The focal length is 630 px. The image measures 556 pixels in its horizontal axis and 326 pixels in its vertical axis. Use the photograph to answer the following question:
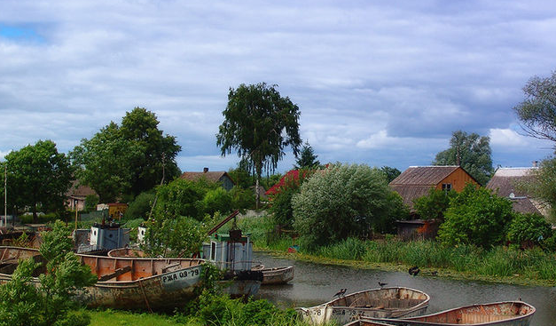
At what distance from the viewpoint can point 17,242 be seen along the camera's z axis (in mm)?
29110

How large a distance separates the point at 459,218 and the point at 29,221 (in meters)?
45.2

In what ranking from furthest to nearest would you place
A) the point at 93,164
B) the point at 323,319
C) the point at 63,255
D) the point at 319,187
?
the point at 93,164 > the point at 319,187 > the point at 323,319 > the point at 63,255

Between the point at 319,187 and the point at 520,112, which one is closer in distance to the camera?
the point at 520,112

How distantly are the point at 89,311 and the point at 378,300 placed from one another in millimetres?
9210

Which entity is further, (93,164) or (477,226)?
(93,164)

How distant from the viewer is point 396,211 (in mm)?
42786

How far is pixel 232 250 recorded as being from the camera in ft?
76.5

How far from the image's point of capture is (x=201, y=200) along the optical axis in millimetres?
57814

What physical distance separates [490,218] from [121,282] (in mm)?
21834

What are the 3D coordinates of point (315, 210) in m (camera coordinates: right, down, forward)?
(2.39, 3.01, 40.26)

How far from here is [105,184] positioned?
2648 inches

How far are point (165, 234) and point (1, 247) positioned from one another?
541 cm

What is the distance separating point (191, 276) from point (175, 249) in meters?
4.46

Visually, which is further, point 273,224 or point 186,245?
point 273,224

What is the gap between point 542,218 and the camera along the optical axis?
32.4 m

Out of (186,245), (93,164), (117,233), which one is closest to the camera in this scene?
(186,245)

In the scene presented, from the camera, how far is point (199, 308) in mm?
16332

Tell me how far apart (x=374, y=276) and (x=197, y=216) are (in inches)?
1090

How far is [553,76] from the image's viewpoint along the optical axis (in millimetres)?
29884

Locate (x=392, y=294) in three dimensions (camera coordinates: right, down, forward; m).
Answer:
(3.88, 4.46, 21.07)

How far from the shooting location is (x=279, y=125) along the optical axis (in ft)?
205

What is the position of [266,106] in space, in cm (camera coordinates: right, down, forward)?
(-108, -550, 6186)
